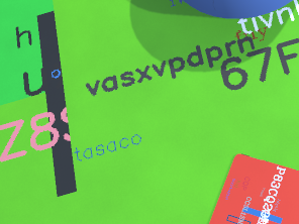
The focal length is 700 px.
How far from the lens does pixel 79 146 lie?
0.393 metres

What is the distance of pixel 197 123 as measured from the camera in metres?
0.379

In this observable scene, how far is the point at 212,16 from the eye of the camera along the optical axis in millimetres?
405

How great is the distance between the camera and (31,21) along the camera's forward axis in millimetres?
438
